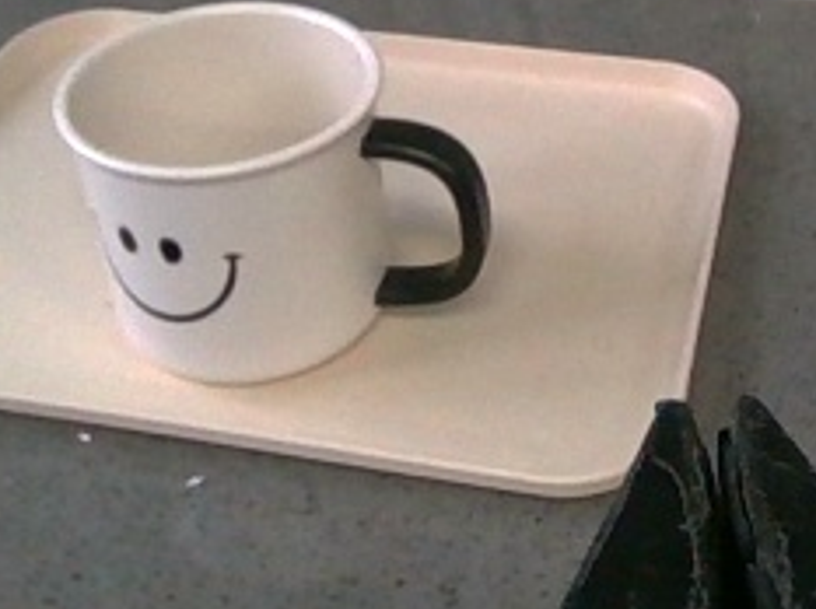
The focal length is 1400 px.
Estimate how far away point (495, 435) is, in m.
0.409
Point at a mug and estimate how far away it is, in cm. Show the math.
Location: (222, 127)
Edge pixels: (223, 3), (334, 354)
Apparent span = sqrt((334 - 223)**2 + (354 - 3)**2) = 368 px
Actual span ~ 11.5 cm
Depth = focal length * actual span / apparent span = 1400 * 11.5 / 368 = 43.8 cm
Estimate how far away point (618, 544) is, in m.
0.081
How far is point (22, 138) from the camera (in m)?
0.539
